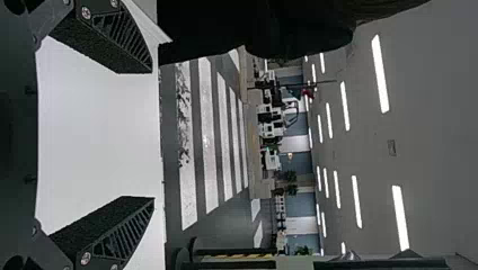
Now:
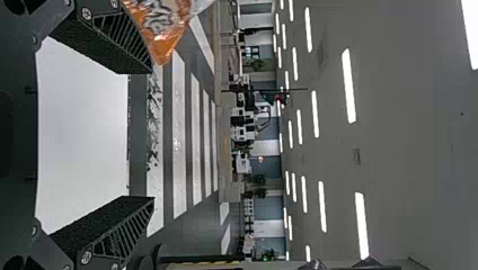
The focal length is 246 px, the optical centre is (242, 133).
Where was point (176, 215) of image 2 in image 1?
[208, 210]
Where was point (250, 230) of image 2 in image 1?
[283, 227]
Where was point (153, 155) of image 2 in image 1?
[185, 153]
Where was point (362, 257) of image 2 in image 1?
[401, 251]
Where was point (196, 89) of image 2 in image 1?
[223, 87]
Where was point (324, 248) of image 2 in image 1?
[360, 244]
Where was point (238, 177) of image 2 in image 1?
[268, 173]
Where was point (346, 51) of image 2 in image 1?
[376, 37]
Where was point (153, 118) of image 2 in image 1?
[183, 117]
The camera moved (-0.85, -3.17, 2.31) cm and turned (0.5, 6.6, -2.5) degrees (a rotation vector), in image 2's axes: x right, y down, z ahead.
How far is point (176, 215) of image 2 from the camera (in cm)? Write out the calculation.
Same point in image 1: (208, 210)
Lens distortion: small
Corrected for the turn = (208, 210) rotated by (-0.5, -6.6, 2.5) degrees = (175, 212)
Disparity in y = 212 - 215 = -3 px, too small to triangulate
Depth by eye: about 311.0 cm
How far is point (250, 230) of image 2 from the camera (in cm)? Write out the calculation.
Same point in image 1: (283, 227)
Lens distortion: small
Corrected for the turn = (283, 227) rotated by (-0.5, -6.6, 2.5) degrees = (250, 229)
Disparity in y = 229 - 230 = -1 px, too small to triangulate
Depth by eye: about 1481.1 cm
